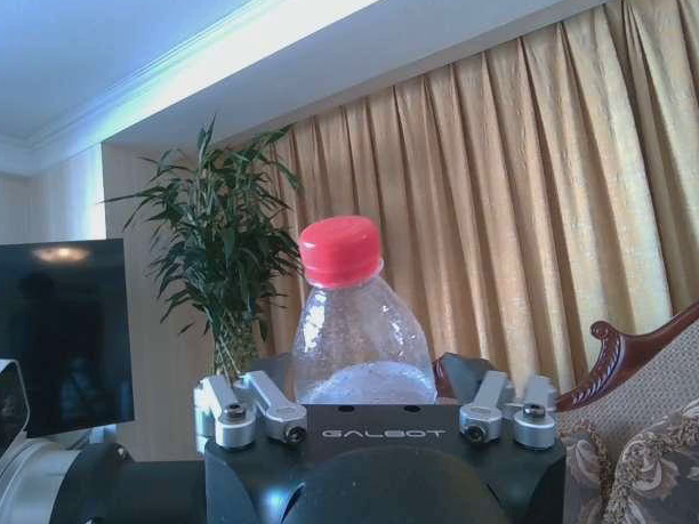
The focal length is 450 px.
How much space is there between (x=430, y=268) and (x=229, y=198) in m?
1.105

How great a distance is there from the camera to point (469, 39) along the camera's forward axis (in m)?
2.064

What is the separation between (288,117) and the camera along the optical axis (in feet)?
8.743

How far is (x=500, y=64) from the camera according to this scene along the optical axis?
7.307ft

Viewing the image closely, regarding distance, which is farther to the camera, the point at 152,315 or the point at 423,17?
the point at 152,315

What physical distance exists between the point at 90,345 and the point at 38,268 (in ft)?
1.507

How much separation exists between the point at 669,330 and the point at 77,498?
1.663m

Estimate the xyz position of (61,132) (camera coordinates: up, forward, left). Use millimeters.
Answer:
(820, 2802, 1828)

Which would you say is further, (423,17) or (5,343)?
(5,343)

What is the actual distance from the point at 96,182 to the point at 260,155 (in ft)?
3.478

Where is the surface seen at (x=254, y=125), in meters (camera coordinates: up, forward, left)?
(0.821, 2.669, 0.569)

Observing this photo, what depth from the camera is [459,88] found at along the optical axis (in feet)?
7.647

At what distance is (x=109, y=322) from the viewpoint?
2.259m

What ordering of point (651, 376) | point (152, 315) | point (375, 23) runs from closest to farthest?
point (651, 376), point (375, 23), point (152, 315)

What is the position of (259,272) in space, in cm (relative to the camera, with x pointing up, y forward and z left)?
(-5.0, 215.3, 43.0)

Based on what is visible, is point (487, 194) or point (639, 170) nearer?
point (639, 170)

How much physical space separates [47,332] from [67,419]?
1.433 feet

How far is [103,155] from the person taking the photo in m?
2.585

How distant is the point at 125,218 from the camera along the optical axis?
2.643 meters

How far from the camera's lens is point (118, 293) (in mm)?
2295

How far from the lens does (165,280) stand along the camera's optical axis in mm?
2181

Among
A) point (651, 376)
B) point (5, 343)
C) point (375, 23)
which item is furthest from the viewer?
point (5, 343)

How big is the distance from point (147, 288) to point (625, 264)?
2.539m
